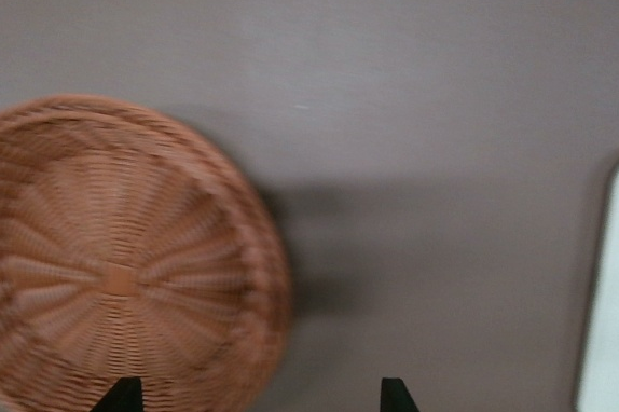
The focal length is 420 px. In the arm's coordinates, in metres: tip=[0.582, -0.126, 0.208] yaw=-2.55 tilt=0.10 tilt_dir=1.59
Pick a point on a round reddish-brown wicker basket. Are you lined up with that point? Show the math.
Round reddish-brown wicker basket: at (114, 251)
Going straight down, the gripper lands at: (294, 252)
Offset right in the image ≈ -0.152 m
Offset up in the image ≈ 0.005 m
Image right, in the arm's axes = (cos(yaw), sin(yaw)) = (cos(-2.55), sin(-2.55)) = (-0.830, -0.558)
Image up, in the arm's axes = (-sin(yaw), cos(yaw)) = (0.558, -0.830)
Move = offset right · image right + offset up · image up = -0.152 · (-0.830, -0.558) + 0.005 · (0.558, -0.830) = (0.129, 0.081) m
Target = tip + move = (0.582, -0.126) + (0.129, 0.081) = (0.711, -0.045) m
Distance to move = √(0.129² + 0.081²) = 0.152 m
Lined up (within 0.02 m)? 0.152 ≥ 0.02, so no
